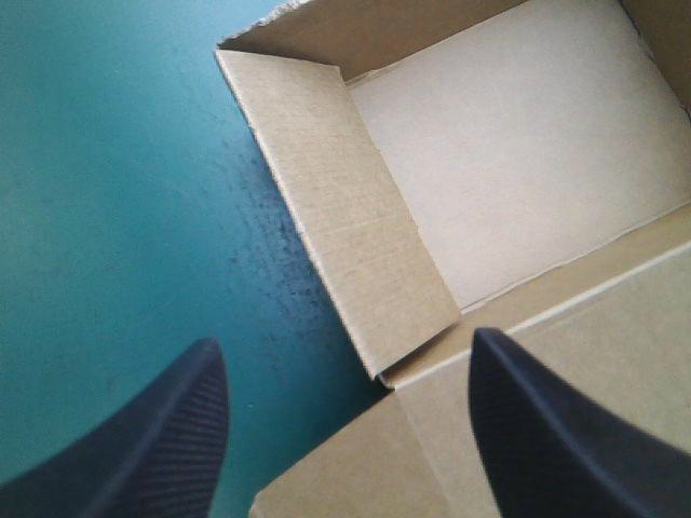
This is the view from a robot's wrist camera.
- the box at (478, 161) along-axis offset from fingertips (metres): 0.262
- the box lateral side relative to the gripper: right
